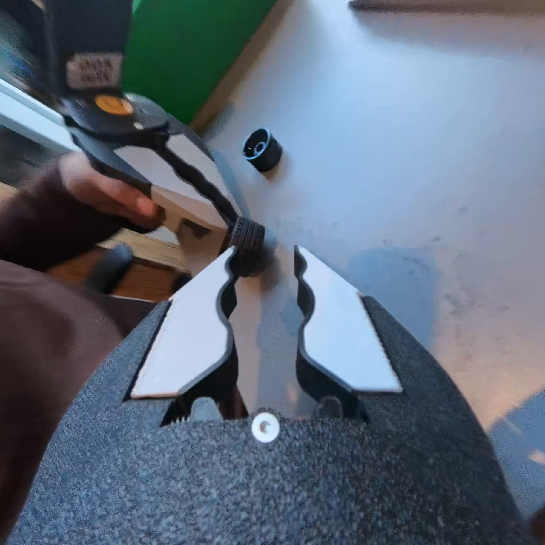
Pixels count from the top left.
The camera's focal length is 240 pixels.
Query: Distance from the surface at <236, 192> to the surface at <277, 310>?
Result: 12.9 cm.
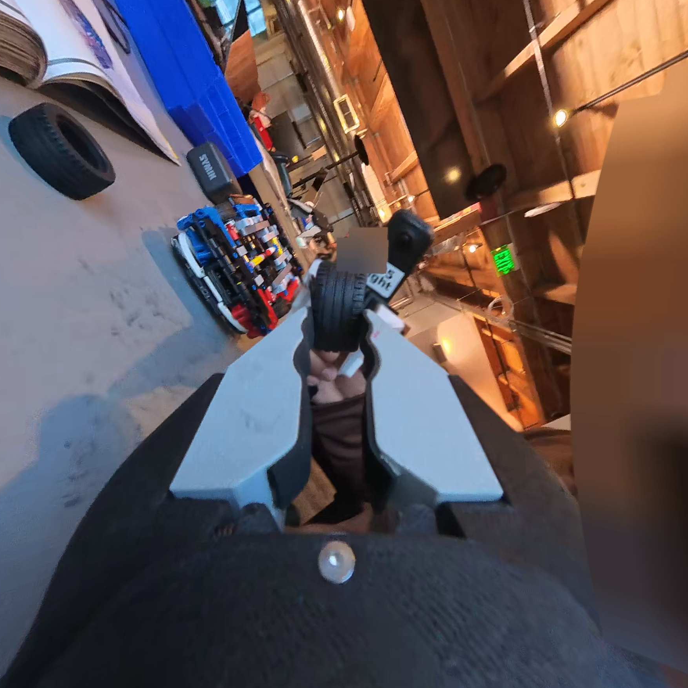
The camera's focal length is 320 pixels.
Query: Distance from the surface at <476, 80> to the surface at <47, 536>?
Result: 502.7 cm.
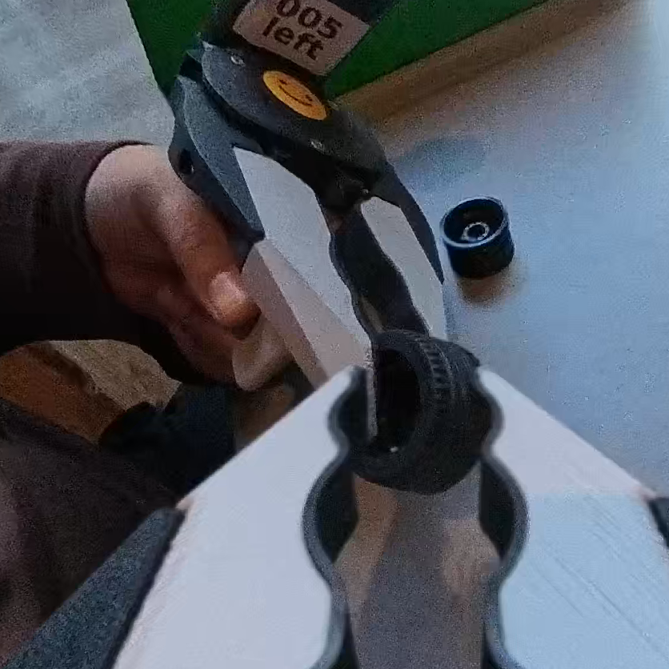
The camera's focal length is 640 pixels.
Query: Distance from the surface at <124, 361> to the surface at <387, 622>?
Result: 89.4 cm.
